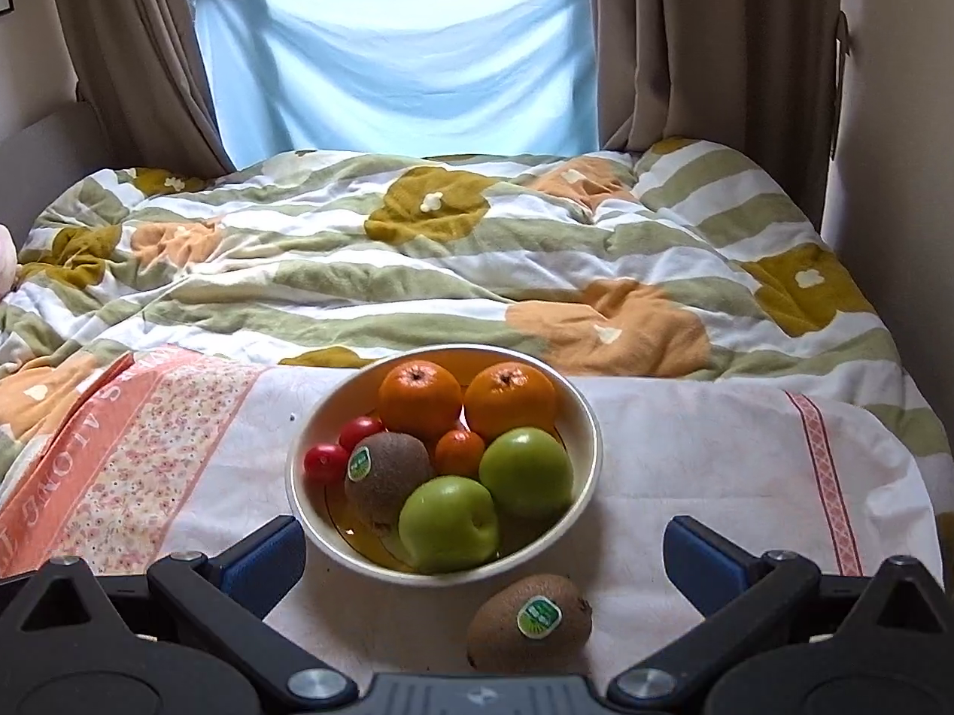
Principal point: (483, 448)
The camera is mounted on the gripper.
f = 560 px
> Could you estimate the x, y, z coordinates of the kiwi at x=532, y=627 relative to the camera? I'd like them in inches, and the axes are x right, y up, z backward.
1.0, -4.4, -9.8
